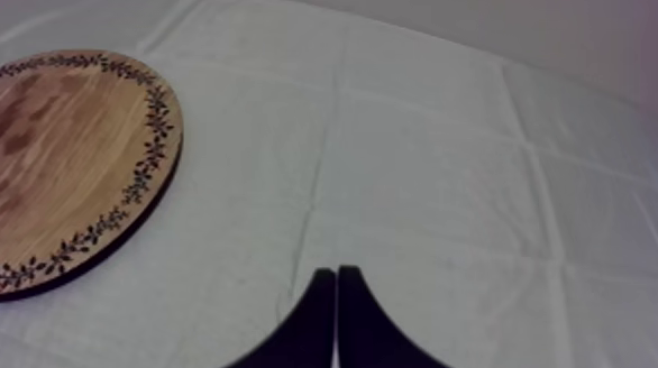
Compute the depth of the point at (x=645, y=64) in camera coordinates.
Around 0.563 m.

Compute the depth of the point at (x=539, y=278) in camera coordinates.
Around 0.334 m.

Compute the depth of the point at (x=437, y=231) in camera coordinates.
Around 0.351 m.

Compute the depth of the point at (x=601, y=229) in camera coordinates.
Around 0.391 m.

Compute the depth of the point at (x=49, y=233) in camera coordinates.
Around 0.269 m.

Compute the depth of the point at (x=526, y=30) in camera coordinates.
Around 0.570 m.

